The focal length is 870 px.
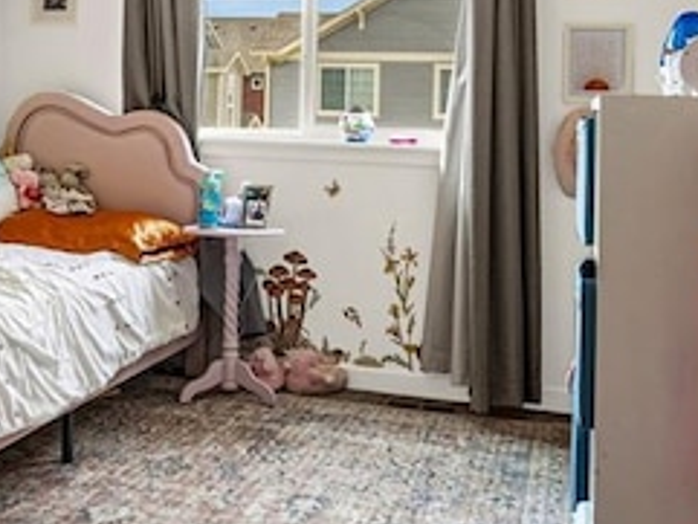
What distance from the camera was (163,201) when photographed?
3.56m

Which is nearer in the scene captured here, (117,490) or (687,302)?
(687,302)

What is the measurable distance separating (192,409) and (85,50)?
166 centimetres

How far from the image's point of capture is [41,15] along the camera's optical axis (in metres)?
3.84

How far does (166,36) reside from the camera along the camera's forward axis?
11.6 ft

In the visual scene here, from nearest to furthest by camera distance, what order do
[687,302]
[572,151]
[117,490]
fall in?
[687,302]
[117,490]
[572,151]

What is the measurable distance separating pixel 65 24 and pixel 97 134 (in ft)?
1.95

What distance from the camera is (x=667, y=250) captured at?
6.37ft

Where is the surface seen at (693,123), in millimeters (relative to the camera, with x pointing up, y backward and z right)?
(309, -1898, 740)

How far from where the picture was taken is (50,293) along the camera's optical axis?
2.66 m

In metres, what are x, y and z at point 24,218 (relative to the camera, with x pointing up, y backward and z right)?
(0.18, -3.41, -1.29)

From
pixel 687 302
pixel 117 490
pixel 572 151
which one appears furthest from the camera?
pixel 572 151

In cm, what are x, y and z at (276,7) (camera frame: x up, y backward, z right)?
(113, -372, -32)

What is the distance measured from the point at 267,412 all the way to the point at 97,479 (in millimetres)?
813

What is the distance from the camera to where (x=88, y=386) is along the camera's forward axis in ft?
9.04

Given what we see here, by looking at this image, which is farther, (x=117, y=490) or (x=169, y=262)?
(x=169, y=262)

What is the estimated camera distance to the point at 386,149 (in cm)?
356

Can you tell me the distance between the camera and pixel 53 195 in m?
3.53

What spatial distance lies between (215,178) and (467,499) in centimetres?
158

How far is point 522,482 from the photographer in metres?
2.86

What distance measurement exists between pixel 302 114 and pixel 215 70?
1.52 ft

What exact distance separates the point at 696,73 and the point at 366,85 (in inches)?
76.1
